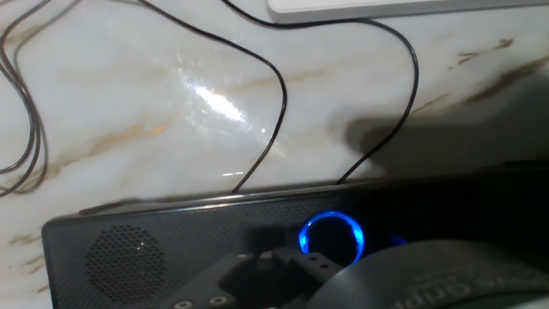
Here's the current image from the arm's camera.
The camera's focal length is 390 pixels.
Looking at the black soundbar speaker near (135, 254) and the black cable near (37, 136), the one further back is the black cable.
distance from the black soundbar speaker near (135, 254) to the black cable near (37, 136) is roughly 12.7 centimetres
